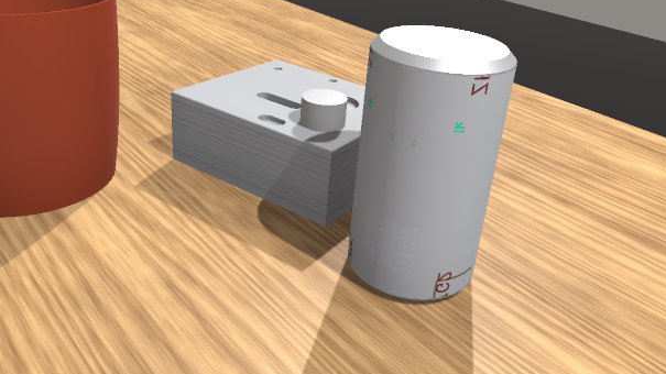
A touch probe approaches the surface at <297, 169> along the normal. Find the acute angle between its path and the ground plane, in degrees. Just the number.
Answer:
0
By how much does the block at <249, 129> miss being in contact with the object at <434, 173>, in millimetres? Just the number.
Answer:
22
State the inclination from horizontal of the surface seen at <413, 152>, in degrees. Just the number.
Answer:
90
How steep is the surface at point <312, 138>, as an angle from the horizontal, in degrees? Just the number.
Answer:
2
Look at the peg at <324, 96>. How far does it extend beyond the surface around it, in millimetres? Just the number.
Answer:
17
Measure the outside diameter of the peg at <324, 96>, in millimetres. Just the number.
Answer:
27
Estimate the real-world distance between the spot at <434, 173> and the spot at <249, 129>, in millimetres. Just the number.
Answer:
138
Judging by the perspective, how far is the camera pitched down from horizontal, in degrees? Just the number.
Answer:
29
